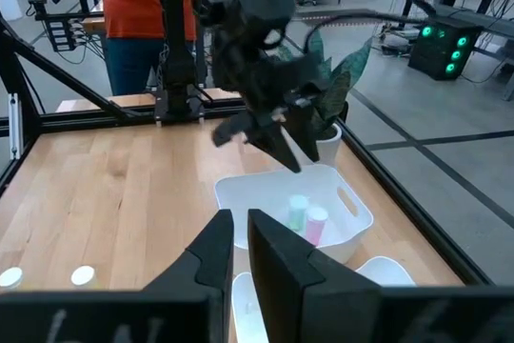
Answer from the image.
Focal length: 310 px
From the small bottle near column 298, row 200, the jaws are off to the left as seen in the photo.
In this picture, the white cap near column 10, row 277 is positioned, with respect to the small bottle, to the left.
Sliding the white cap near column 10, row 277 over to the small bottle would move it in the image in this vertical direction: up.
